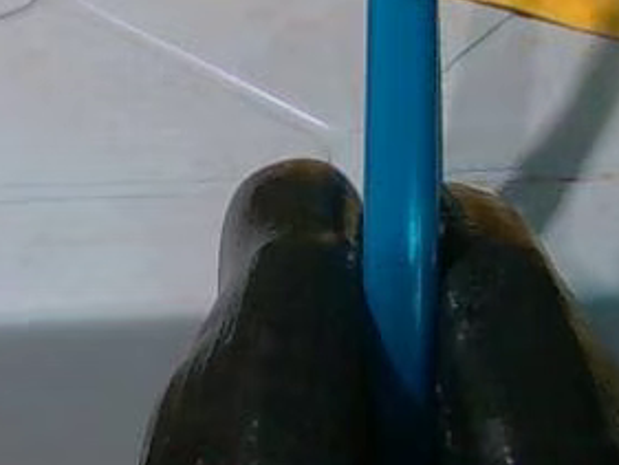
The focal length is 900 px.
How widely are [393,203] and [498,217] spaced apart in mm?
12

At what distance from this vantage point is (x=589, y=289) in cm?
15.1

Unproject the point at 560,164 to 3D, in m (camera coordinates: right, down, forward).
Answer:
(0.051, -0.014, 0.181)

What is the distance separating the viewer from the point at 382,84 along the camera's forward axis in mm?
79

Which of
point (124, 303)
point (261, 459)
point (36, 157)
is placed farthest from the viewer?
point (36, 157)

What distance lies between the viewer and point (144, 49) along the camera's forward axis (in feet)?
0.732

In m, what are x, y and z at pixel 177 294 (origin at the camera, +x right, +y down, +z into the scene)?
(-0.021, 0.010, 0.146)

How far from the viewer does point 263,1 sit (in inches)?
9.66

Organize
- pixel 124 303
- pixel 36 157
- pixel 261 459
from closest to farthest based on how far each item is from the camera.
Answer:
pixel 261 459, pixel 124 303, pixel 36 157

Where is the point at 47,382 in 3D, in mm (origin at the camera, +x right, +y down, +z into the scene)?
(-41, 23, 143)

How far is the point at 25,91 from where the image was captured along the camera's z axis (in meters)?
0.206

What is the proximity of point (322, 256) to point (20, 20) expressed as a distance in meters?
0.190

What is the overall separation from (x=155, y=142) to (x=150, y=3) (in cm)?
7.4

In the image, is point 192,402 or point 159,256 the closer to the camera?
point 192,402

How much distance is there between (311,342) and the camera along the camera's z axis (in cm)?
6.5

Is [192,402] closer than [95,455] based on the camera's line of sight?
Yes

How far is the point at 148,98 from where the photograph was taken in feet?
0.666

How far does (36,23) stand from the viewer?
0.779ft

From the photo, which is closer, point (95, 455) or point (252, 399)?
point (252, 399)

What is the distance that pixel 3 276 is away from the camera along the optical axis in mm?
150

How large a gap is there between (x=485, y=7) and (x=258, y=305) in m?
0.190
